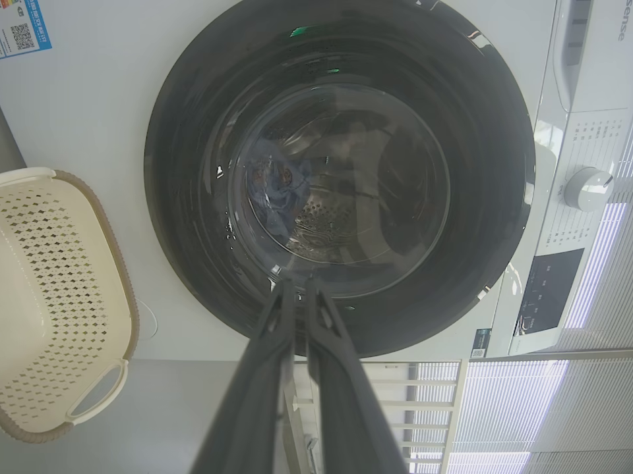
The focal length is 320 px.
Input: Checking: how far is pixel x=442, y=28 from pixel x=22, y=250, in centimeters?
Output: Around 60.8 centimeters.
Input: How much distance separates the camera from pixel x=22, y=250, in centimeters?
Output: Around 44.4 centimeters.
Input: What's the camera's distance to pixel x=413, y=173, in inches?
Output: Around 17.1 inches.
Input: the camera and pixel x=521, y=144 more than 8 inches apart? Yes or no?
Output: Yes.
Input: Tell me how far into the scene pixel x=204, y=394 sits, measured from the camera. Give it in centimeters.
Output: Around 99.4 centimeters.
